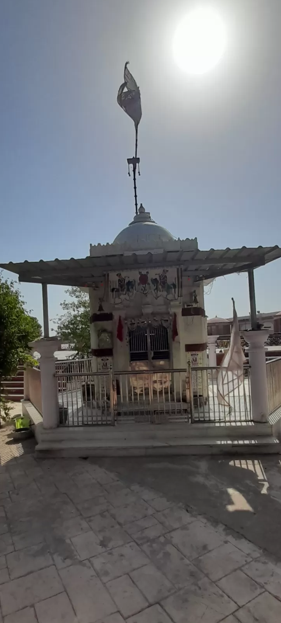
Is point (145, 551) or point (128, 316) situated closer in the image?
point (145, 551)

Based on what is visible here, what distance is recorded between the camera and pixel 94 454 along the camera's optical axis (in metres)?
5.87

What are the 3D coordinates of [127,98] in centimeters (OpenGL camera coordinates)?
(-44, 717, -1112)

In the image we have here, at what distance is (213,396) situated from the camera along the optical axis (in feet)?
20.4

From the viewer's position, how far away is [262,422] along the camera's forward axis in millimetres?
5875

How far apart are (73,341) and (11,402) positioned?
7.77 m

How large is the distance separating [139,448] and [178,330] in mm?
3254

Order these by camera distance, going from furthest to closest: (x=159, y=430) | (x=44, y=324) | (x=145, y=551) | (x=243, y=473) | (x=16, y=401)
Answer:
(x=16, y=401) > (x=44, y=324) > (x=159, y=430) > (x=243, y=473) > (x=145, y=551)

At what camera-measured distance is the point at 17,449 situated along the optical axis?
673 cm

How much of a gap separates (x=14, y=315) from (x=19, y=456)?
355 centimetres

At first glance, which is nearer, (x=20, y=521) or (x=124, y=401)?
(x=20, y=521)

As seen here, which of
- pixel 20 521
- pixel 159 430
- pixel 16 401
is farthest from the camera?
pixel 16 401

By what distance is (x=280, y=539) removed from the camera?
3187 millimetres

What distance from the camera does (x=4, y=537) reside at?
3538 millimetres

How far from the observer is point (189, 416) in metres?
6.30

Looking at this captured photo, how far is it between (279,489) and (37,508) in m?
3.35

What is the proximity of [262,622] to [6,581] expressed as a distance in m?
2.28

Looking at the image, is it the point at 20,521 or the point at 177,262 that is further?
the point at 177,262

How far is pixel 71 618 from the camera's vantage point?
2390 millimetres

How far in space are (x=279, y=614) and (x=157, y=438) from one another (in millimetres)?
3780

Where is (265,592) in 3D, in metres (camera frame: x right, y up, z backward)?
(1.06, -2.38, -2.51)

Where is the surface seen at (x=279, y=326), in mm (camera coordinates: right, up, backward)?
(12375, -1388, -27800)

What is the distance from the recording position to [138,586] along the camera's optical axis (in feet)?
8.76
